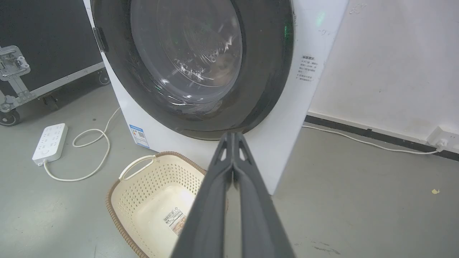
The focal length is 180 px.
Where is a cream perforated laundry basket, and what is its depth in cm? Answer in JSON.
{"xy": [150, 197], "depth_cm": 60.2}
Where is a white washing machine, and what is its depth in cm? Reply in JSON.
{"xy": [214, 62], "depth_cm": 44.7}
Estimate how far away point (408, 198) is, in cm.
64.2
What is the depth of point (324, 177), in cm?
71.2
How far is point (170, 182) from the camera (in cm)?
64.0
